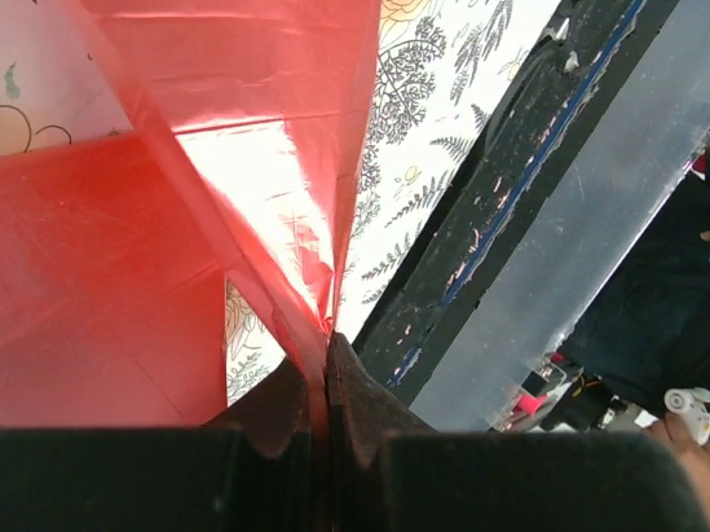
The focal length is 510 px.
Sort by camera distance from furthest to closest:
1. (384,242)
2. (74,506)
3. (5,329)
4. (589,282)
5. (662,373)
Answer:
(662,373) > (589,282) > (384,242) > (5,329) > (74,506)

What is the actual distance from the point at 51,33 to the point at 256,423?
0.310ft

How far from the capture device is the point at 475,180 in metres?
0.293

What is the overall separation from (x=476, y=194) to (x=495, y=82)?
75mm

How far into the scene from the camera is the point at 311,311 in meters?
0.123

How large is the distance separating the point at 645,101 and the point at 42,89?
0.438 m

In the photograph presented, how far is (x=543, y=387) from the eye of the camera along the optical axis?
743mm

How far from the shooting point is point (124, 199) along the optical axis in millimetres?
132

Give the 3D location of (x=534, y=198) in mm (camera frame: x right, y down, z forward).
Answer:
(125, -47, 362)

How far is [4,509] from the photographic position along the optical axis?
0.029m

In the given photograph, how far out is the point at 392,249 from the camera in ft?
0.854

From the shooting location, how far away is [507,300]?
458 millimetres

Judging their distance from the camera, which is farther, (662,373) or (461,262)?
(662,373)

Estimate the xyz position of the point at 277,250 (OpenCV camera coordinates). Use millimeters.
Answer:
(-18, -4, 120)

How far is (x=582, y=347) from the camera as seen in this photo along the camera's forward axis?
908 millimetres

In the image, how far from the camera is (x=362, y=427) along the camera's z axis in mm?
77

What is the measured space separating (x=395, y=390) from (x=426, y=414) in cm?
11.5

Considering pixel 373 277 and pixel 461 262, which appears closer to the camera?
pixel 373 277

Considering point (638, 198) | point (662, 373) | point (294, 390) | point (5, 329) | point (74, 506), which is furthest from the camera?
point (662, 373)

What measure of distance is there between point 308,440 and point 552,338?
0.701m

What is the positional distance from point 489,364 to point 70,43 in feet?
1.653

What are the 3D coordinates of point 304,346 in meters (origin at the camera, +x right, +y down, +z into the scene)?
(-0.012, 0.019, 0.119)

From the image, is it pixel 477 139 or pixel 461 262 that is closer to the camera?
pixel 477 139
